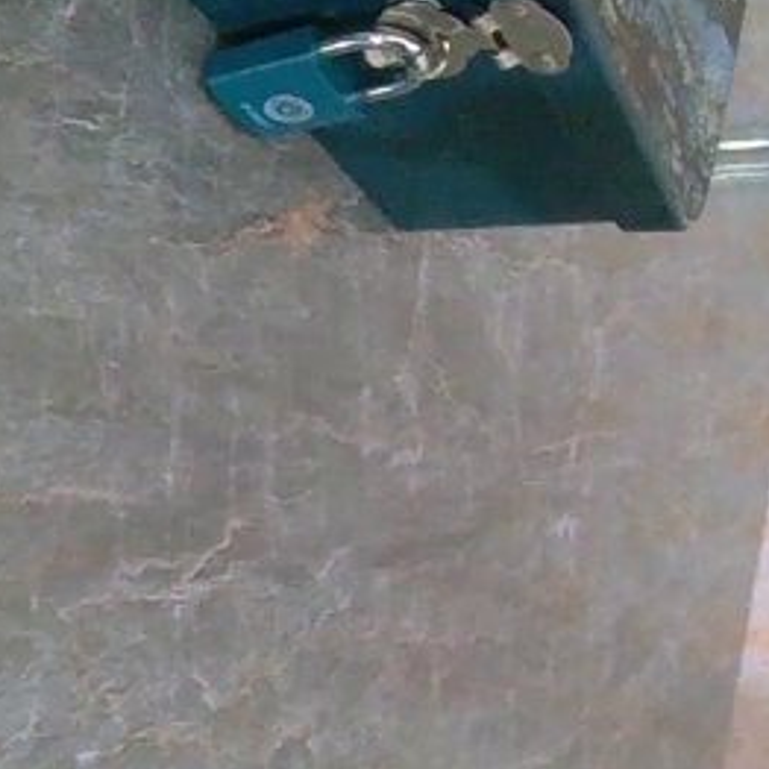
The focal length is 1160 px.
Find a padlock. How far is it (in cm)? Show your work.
Location: (300, 80)
Edge pixels: (213, 99), (428, 51)
Size in the image = √((428 - 213)² + (99 - 51)²) = 220 px
True size ≈ 4.4 cm
Distance from the camera = focal length · true size / size in the image = 1160 · 4.4 / 220 = 23.2 cm
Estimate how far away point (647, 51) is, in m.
0.224
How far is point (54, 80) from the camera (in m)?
0.200
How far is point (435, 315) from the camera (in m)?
0.327
